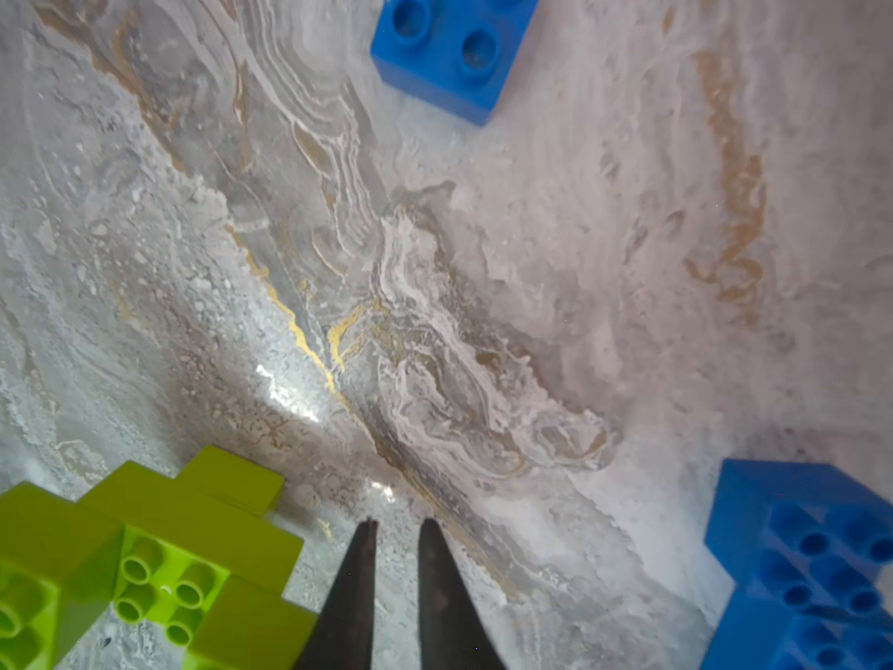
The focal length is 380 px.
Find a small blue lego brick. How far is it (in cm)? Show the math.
Location: (802, 538)
Endpoints: (788, 606), (823, 464)
Apparent span = sqrt((823 - 788)**2 + (606 - 464)**2) = 146 px
Actual span ~ 4.0 cm
Distance from the camera = focal length * actual span / apparent span = 380 * 4.0 / 146 = 10.4 cm
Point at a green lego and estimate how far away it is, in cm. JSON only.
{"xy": [51, 542], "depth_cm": 9.5}
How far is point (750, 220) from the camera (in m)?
0.103
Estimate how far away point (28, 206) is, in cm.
12.8
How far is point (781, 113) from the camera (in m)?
0.096
